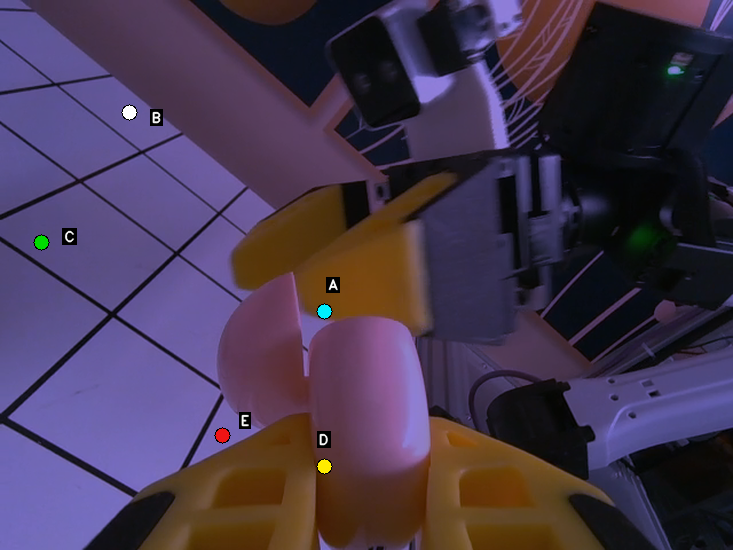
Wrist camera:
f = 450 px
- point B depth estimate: 50.7cm
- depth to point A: 13.2cm
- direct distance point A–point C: 29.7cm
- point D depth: 6.9cm
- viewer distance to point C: 32.5cm
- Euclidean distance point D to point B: 55.2cm
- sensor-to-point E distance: 32.5cm
